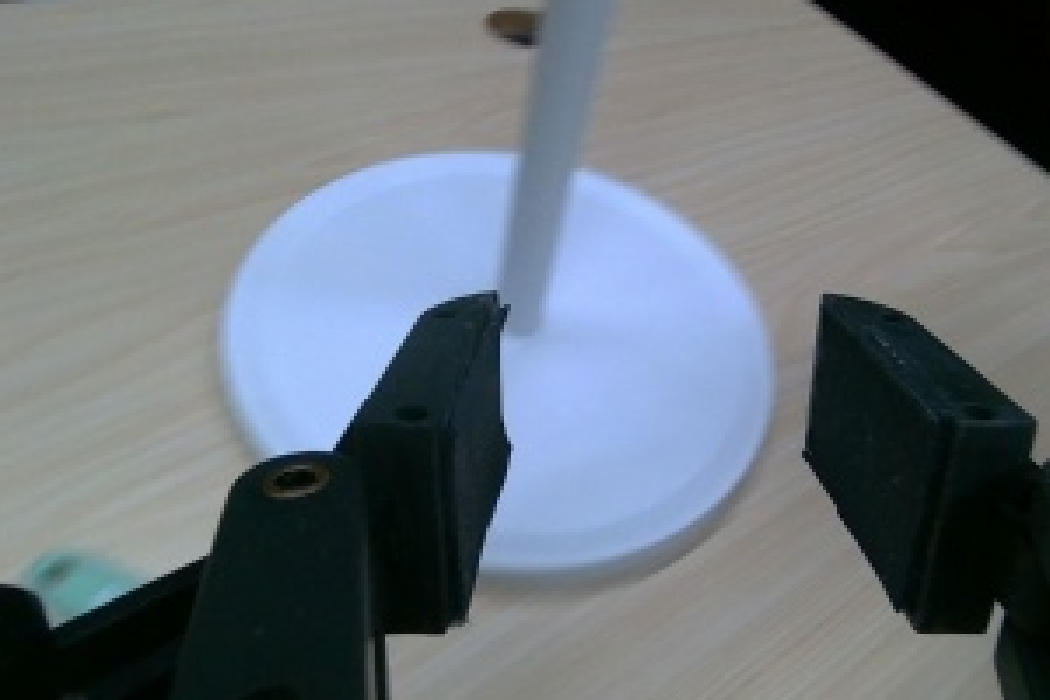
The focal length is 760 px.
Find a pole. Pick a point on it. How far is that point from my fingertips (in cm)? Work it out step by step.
Where the fingertips would meet: at (676, 370), depth: about 11.2 cm
Pole: at (558, 131), depth: about 22.9 cm
Forward = object depth - fingertip depth = 22.9 - 11.2 = 11.7 cm
Right of the fingertips: about -2.5 cm
Down from the fingertips: about -7.0 cm
Total distance = sqrt(forward^2 + right^2 + down^2) = sqrt(11.7^2 + (-2.5)^2 + (-7.0)^2) = 13.9 cm
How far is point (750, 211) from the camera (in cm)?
39.5
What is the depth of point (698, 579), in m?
0.26
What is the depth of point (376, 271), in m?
0.30
